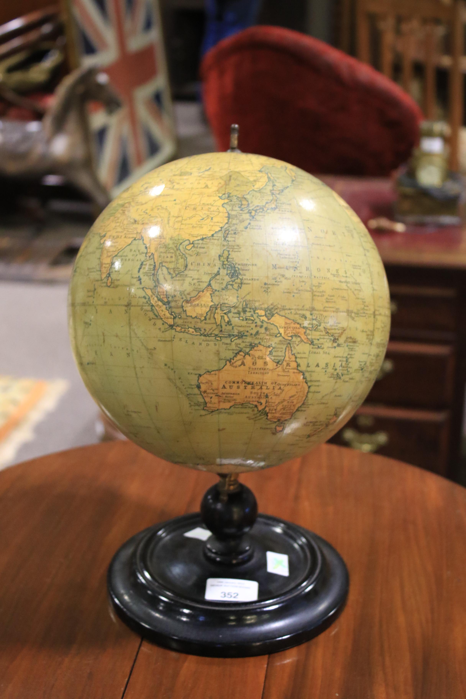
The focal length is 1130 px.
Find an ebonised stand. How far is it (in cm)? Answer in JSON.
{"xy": [227, 554], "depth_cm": 114.4}
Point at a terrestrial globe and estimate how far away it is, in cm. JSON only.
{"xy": [230, 384], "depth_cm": 98.9}
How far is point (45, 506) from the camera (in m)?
1.260
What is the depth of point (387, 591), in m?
1.126
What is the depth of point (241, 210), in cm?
99.3
